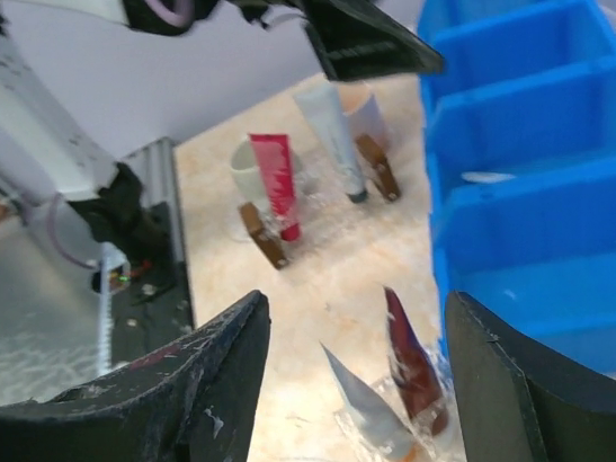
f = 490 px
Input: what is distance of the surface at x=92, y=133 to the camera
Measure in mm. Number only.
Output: 965
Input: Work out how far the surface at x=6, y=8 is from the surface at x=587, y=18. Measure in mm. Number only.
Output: 842
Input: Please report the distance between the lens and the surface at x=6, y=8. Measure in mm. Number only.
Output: 810
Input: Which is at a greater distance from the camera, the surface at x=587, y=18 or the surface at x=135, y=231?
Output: surface at x=135, y=231
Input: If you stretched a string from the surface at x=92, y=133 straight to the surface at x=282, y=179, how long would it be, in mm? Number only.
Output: 544
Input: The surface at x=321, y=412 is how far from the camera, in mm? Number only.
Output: 489
